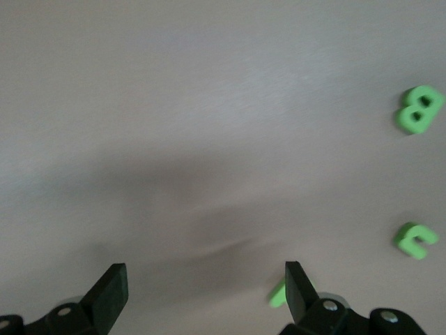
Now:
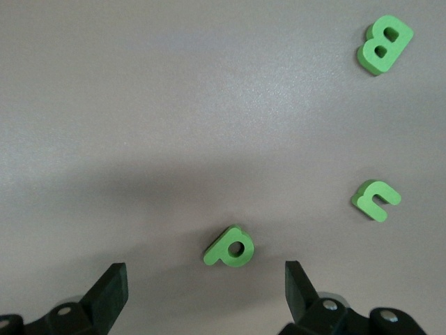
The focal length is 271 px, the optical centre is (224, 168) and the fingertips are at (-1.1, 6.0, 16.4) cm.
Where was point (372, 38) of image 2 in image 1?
[409, 105]
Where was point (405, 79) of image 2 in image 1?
[438, 139]
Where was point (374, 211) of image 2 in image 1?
[413, 250]
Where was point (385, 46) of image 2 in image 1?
[420, 112]
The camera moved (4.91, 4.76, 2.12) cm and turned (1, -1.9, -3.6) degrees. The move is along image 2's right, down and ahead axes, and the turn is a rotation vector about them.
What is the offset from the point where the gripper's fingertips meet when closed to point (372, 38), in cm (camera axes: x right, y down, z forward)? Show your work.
In image 1: (409, 105)
Lens distortion: small
Without the rotation = (409, 105) rotated by (-1, 1.9, 3.6) degrees = (425, 121)
Parallax in y = 121 − 38 = 83 px
Pixels from centre = 121 − 168 = -47 px
Depth = (focal length × move down − pixels from centre × move ahead) ÷ parallax = (271 × 4.76 − (-47) × 2.12) ÷ 83 = (1289.96 − (-99.64)) ÷ 83 = 1389.6 ÷ 83 = 16.7 cm
Right of the camera ≈ 9.3 cm
Down from the camera ≈ -8.2 cm
Offset = (right, down, depth) − fingertips = (9.3, -8.2, 16.7) − (-1.1, 6.0, 16.4) = (10.4, -14.2, 0.3) cm
Would closing now pinch that exact spot? no
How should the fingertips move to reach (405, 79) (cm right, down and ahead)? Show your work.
In image 1: (438, 139)
Lens distortion: small
Without the rotation = (438, 139) rotated by (-1, 1.9, 3.6) degrees = (454, 157)
Parallax in y = 157 − 79 = 78 px
Pixels from centre = 157 − 168 = -11 px
Depth = (focal length × move down − pixels from centre × move ahead) ÷ parallax = (271 × 4.76 − (-11) × 2.12) ÷ 78 = (1289.96 − (-23.32)) ÷ 78 = 1313.28 ÷ 78 = 16.8 cm
Right of the camera ≈ 11.4 cm
Down from the camera ≈ -5.6 cm
Offset = (right, down, depth) − fingertips = (11.4, -5.6, 16.8) − (-1.1, 6.0, 16.4) = (12.5, -11.6, 0.4) cm
Would closing now pinch that exact spot? no
